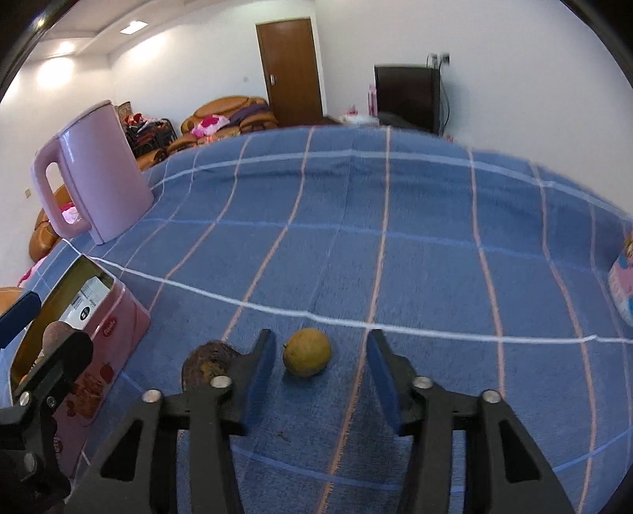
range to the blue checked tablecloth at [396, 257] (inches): 7
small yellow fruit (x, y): [307, 352]
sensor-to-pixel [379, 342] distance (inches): 4
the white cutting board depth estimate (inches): No white cutting board in view.
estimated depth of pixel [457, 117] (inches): 40
